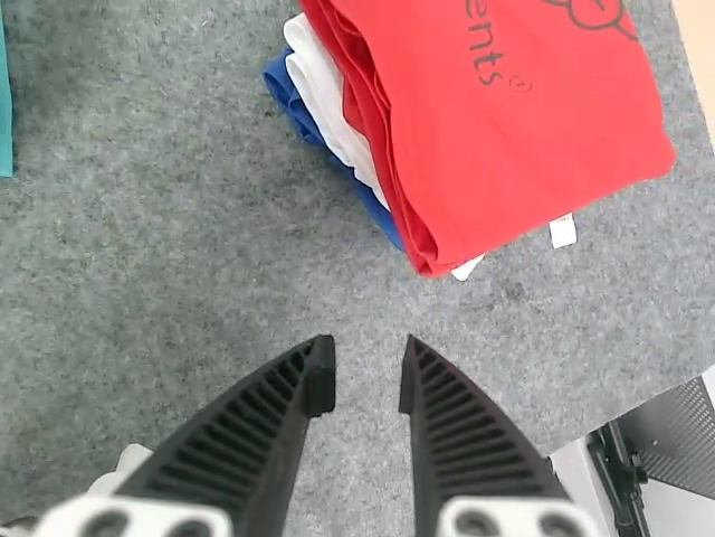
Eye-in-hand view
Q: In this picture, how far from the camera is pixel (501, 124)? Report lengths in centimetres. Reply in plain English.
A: It's about 23.9 cm away.
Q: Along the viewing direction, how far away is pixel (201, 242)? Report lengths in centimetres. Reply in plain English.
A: 24.2 cm, roughly.
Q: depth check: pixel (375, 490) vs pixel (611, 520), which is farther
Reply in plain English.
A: Pixel (611, 520), it's more distant.
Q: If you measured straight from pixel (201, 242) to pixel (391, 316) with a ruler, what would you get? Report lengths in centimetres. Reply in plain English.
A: Around 10.6 cm, point to point.
